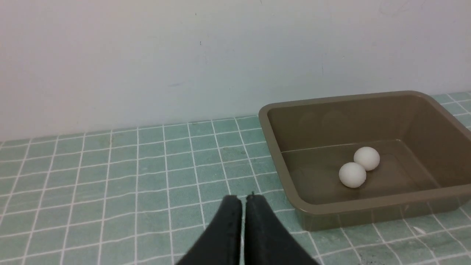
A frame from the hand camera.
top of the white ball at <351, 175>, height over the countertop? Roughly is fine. It reaches 3 cm.
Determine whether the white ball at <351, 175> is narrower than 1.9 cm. No
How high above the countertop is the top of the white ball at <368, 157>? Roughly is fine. Its top is 3 cm up.
